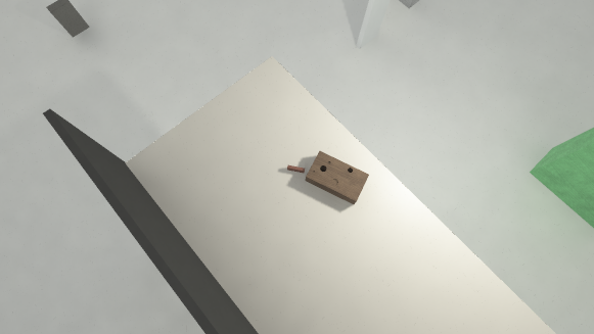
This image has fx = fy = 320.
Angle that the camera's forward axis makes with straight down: 19°
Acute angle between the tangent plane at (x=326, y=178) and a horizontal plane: 1°
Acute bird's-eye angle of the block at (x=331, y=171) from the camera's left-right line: 27°
